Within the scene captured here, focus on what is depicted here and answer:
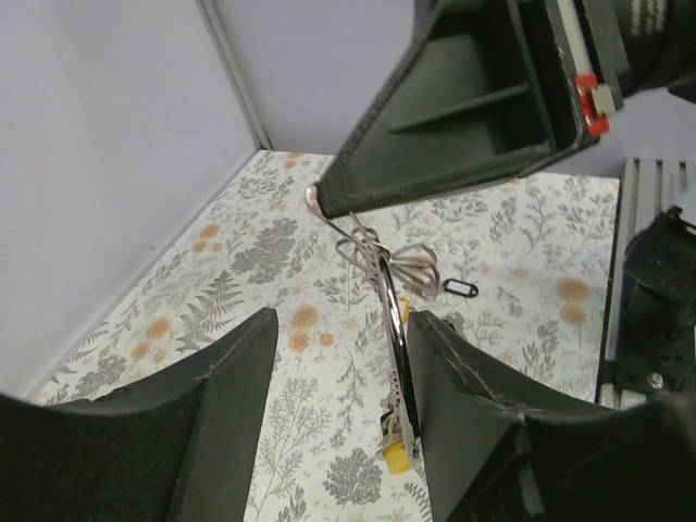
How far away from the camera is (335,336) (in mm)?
567

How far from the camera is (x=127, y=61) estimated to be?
0.68 meters

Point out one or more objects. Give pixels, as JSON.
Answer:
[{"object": "yellow tag", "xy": [398, 457]}, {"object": "keyring", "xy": [364, 243]}, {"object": "keys", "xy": [398, 392]}]

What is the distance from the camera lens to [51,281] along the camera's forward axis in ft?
2.09

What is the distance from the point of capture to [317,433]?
0.48 meters

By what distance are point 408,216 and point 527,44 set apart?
1.825 feet

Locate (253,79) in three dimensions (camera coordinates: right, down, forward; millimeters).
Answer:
(-203, -391, 881)

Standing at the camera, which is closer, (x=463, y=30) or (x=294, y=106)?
(x=463, y=30)

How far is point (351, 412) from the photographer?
0.49m

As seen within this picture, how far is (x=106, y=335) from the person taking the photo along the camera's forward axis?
0.66 meters

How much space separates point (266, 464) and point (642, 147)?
71.2 cm

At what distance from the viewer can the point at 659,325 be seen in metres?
0.45

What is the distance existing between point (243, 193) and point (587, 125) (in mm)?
781

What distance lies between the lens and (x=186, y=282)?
705 mm

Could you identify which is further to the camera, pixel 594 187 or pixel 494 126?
pixel 594 187

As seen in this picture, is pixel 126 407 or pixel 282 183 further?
pixel 282 183

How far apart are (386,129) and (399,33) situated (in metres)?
0.64

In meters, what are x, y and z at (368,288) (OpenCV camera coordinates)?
(0.025, 0.032, 0.610)
